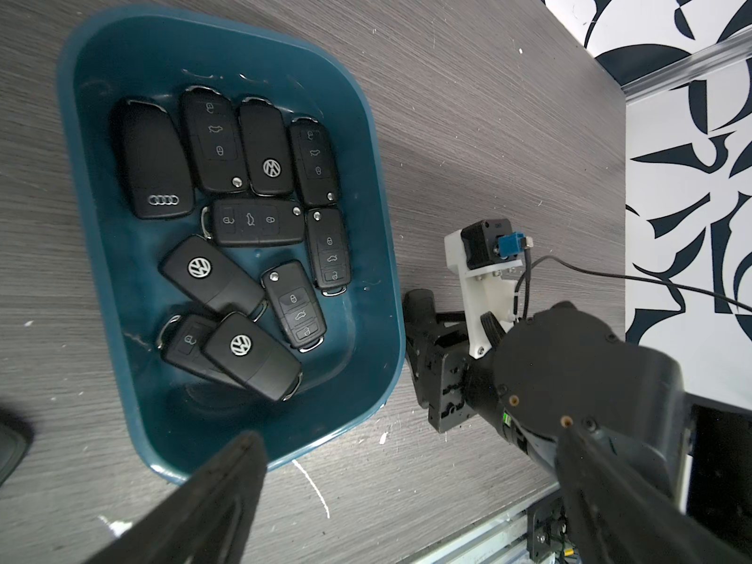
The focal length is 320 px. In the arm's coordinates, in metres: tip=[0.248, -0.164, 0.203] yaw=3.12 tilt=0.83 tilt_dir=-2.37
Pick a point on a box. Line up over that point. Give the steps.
Box: at (99, 245)
Where the gripper would land: (273, 368)
Gap right in the image: about -0.085 m
Gap up in the image: about 0.066 m
Image right, in the arm's axes = (cos(yaw), sin(yaw)) = (cos(3.12), sin(3.12)) = (-1.000, 0.022)
Image up, in the arm's axes = (-sin(yaw), cos(yaw)) = (-0.022, -1.000)
Move = gap right * image right + gap up * image up = -0.085 * (-1.000, 0.022) + 0.066 * (-0.022, -1.000) = (0.084, -0.068) m
Target = tip + move = (0.248, -0.164) + (0.084, -0.068) = (0.332, -0.232) m
Distance to move = sqrt(0.084^2 + (-0.068)^2) = 0.108 m
Lined up already (within 0.02 m)? 0.108 >= 0.02, so no
